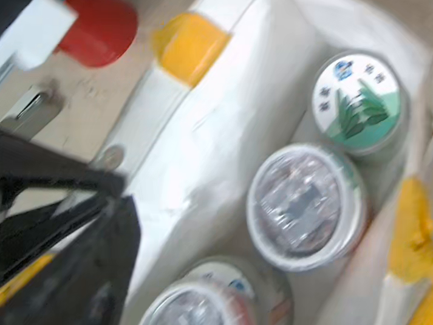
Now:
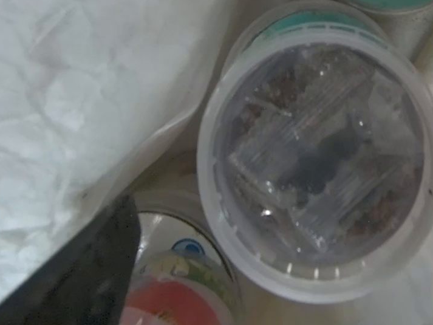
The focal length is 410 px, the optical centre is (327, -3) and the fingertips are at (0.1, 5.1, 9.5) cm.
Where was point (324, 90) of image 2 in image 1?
[302, 173]
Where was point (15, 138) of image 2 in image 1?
[175, 170]
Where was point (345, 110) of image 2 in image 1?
[310, 182]
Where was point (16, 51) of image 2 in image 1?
[185, 133]
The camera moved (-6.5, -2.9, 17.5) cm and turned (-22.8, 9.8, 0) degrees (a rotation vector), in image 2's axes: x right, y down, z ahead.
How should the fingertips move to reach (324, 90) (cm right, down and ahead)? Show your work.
In image 1: (302, 173)
Lens distortion: small
Without the rotation = (302, 173) rotated by (22.8, -9.8, 0) degrees = (234, 2)
Disparity in x = 234 − 324 = -90 px
Pixels from centre = 234 − 327 = -93 px
Depth = (focal length × move right − pixels from centre × move ahead) / disparity = (410 × (-6.5) − (-93) × 17.5) / (-90) = (-2665 − (-1627.5)) / (-90) = -1037.5 / (-90) = 11.5 cm
Right of the camera ≈ -0.1 cm
Down from the camera ≈ 2.4 cm
Offset = (right, down, depth) − fingertips = (-0.1, 2.4, 11.5) − (0.1, 5.1, 9.5) = (-0.2, -2.7, 2.0) cm
Between the fingers? no
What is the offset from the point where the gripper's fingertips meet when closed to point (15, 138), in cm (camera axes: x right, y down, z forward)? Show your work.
In image 1: (175, 170)
Lens distortion: small, but non-square pixels can throw off triangulation
Depth by eye ≈ 10.8 cm
Right of the camera ≈ -8.2 cm
Down from the camera ≈ 3.5 cm
Offset = (right, down, depth) − fingertips = (-8.2, 3.5, 10.8) − (0.1, 5.1, 9.5) = (-8.3, -1.6, 1.3) cm
Between the fingers? no
